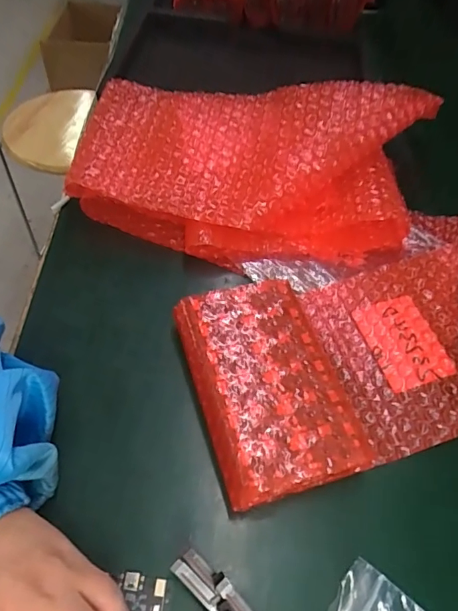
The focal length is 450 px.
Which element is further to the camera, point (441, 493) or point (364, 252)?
point (364, 252)

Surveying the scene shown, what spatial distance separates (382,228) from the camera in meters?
0.373

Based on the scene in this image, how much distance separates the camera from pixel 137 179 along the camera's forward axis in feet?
1.249

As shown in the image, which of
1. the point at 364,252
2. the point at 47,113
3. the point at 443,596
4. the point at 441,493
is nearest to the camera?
the point at 443,596

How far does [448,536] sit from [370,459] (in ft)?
0.224

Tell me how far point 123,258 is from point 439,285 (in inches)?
10.33

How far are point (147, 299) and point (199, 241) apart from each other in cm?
6.3

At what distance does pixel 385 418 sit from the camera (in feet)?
0.992

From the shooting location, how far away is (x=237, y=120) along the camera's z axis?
41.2 centimetres

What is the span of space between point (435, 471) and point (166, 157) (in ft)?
1.047

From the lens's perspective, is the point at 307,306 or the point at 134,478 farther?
the point at 307,306

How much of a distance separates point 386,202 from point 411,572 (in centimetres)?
26.6

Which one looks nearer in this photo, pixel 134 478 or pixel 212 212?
pixel 134 478

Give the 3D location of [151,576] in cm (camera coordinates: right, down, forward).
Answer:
(-4.2, 14.6, 24.1)

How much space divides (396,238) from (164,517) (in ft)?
0.925

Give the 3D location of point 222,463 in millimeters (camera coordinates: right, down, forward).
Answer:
(-4, 93, 264)

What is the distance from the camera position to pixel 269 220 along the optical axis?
36.9cm

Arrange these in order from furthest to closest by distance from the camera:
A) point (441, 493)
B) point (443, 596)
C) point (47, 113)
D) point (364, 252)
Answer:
1. point (47, 113)
2. point (364, 252)
3. point (441, 493)
4. point (443, 596)

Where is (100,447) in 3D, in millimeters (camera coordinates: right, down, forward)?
(-82, 91, 286)

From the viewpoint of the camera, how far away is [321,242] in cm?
38.1

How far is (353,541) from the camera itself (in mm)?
255

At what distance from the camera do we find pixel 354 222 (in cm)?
36.9

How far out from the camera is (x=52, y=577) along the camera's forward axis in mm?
207
